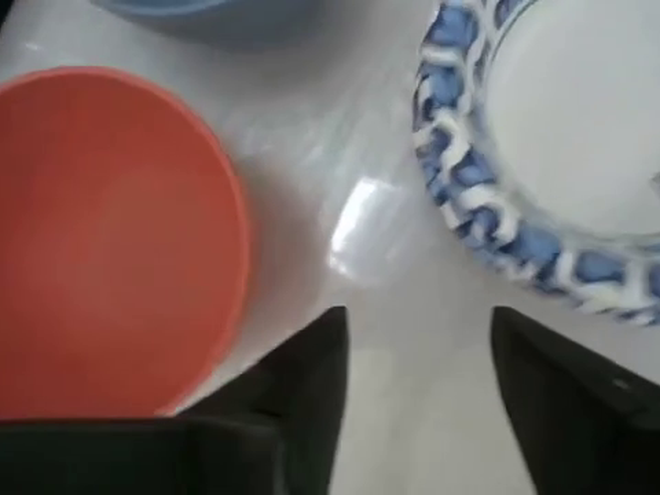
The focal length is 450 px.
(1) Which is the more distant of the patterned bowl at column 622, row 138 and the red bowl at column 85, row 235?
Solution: The red bowl
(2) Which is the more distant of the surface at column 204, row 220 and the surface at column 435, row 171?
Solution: The surface at column 204, row 220
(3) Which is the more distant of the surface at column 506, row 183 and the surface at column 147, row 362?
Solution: The surface at column 147, row 362
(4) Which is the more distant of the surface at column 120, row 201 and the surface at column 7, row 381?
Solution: The surface at column 120, row 201
